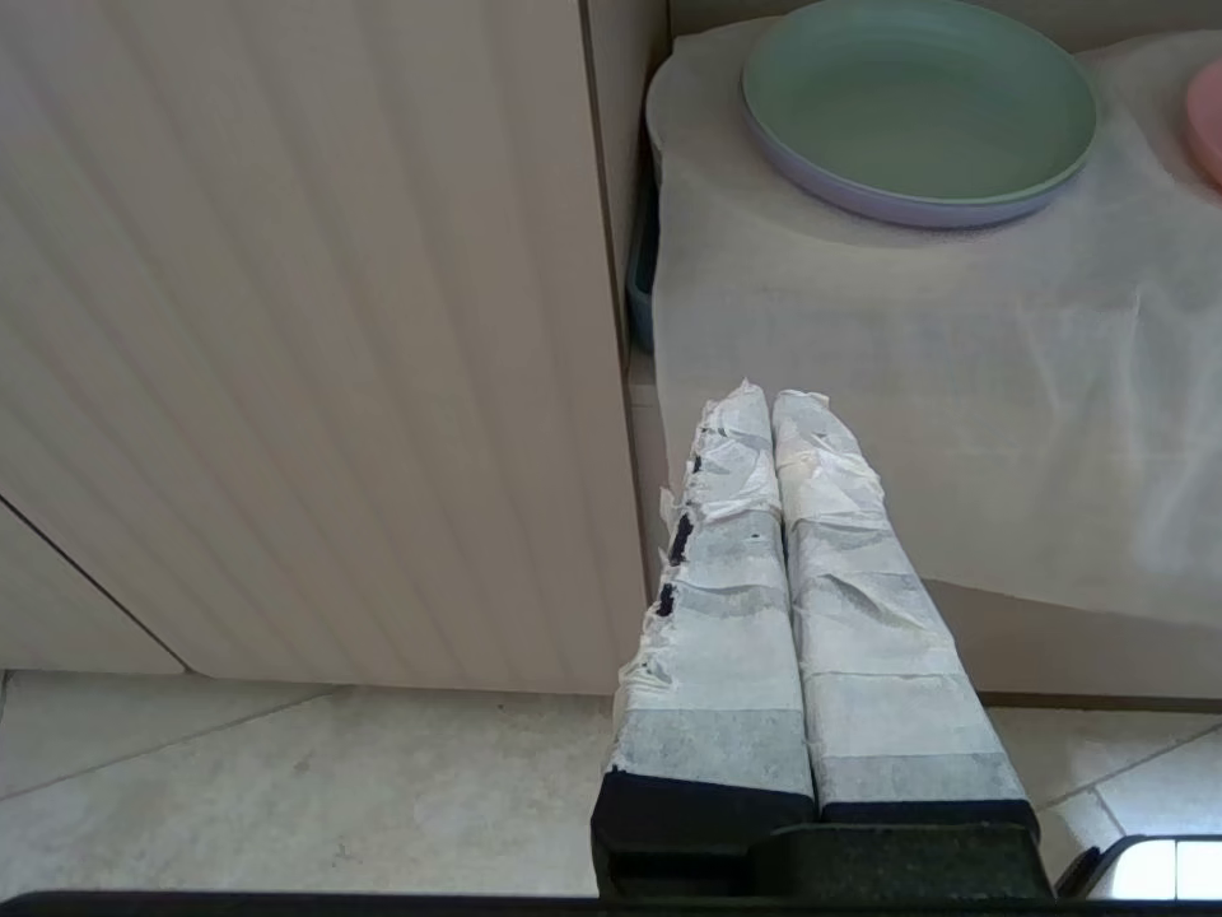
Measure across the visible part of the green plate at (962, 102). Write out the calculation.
True span ≈ 19.0 cm
Edge pixels: (746, 102), (1094, 102)
Apparent span = 1094 - 746 = 348 px
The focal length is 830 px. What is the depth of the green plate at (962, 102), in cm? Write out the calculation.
Depth = focal length * true span / apparent span = 830 * 19.0 / 348 = 45.3 cm
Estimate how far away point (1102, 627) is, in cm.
60.0
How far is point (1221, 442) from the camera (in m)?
0.421
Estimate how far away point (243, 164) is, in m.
0.308
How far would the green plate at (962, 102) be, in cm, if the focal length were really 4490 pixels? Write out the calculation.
Depth = focal length * true span / apparent span = 4490 * 19.0 / 348 = 245.1 cm
